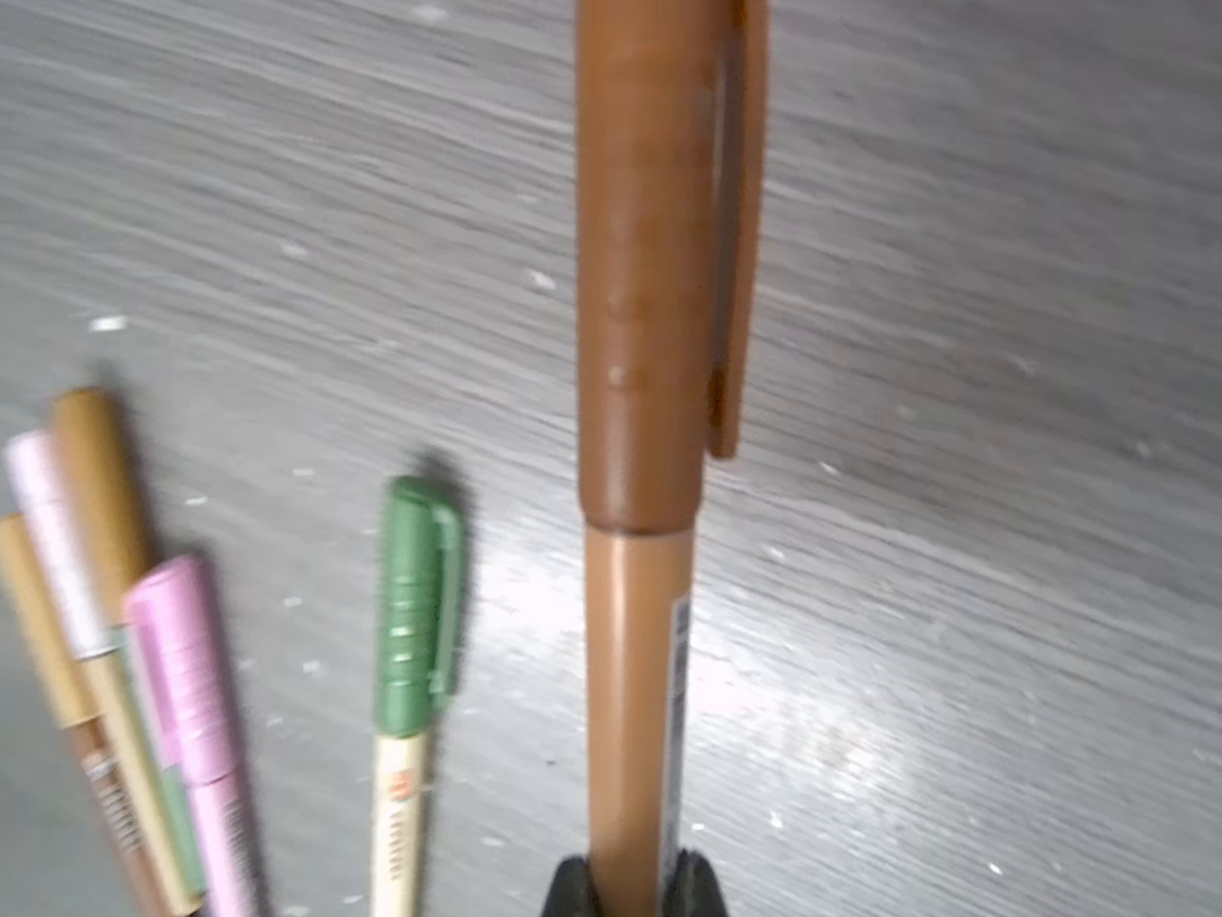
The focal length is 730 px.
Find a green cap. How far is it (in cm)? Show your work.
Position in the image: (420, 534)
Endpoints: (415, 735), (425, 483)
Size in pixels = sqrt((425 - 415)^2 + (735 - 483)^2) = 252 px
Real size ≈ 5.8 cm
Distance from the camera = focal length * real size / size in pixels = 730 * 5.8 / 252 = 16.8 cm
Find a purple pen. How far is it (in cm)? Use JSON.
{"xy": [173, 597], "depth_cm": 18.8}
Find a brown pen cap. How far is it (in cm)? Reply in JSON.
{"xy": [86, 411], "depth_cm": 18.9}
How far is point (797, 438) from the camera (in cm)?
14.6
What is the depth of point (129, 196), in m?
0.182
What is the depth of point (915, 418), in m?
0.139
